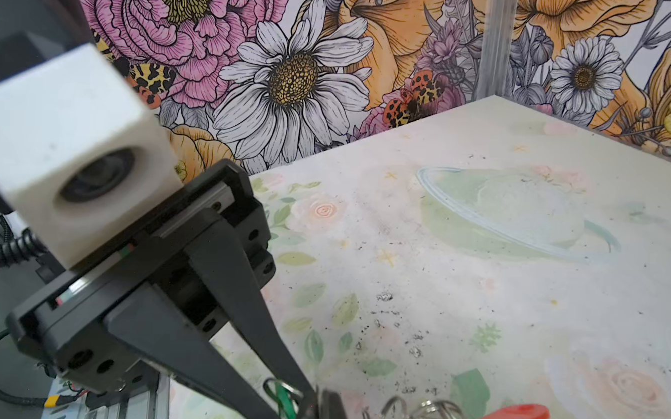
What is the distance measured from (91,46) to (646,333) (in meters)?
0.436

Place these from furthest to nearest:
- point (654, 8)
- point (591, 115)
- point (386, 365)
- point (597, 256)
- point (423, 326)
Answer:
1. point (591, 115)
2. point (654, 8)
3. point (597, 256)
4. point (423, 326)
5. point (386, 365)

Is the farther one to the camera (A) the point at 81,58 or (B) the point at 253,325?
(B) the point at 253,325

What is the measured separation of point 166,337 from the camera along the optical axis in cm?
11.4

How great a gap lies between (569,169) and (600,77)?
20.0 centimetres

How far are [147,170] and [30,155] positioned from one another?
36 mm

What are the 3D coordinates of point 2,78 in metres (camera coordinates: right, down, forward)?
(-0.062, -0.023, 0.061)

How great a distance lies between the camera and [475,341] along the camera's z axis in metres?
0.330

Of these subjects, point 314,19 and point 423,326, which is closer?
point 423,326

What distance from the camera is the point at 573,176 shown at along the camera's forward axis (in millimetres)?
506

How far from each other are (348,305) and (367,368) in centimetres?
7.5

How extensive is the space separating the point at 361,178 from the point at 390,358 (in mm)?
316

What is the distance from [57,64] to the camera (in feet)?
0.215

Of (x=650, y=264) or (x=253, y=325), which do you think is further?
(x=650, y=264)

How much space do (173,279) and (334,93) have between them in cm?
61.4

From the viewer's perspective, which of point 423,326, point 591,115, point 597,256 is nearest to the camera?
point 423,326

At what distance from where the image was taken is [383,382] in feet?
1.018

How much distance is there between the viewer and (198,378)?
11.2 cm

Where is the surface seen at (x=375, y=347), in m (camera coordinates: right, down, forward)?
(0.039, 0.131, 0.339)

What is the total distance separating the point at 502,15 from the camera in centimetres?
72.5

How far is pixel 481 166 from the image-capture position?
56.1 centimetres

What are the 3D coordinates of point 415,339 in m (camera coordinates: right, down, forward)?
(0.080, 0.123, 0.340)

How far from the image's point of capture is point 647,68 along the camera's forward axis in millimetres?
534
